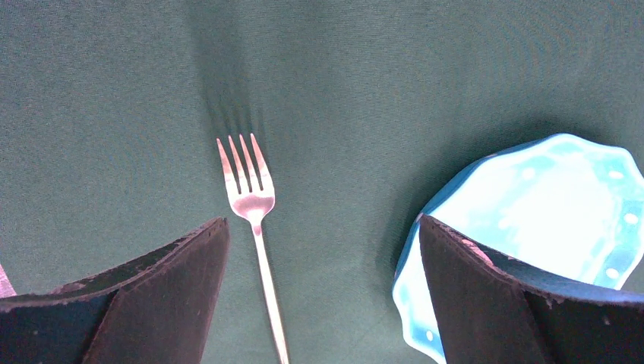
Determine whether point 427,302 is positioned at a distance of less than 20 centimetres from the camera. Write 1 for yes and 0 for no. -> 0
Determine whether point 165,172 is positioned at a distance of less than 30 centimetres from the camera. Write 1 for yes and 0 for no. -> 1
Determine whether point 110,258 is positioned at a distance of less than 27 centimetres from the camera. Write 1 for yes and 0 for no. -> 1
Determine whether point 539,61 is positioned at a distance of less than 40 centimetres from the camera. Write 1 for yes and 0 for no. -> 1
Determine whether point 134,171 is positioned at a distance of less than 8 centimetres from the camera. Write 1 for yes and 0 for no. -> 0
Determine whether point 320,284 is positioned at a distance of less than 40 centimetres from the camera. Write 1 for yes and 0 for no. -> 1
